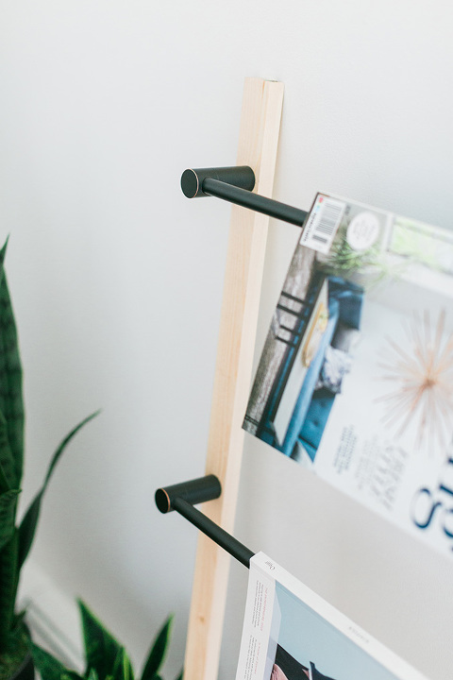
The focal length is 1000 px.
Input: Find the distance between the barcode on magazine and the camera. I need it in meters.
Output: 0.835
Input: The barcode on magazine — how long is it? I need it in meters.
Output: 0.046
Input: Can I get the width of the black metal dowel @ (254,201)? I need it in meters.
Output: 0.015
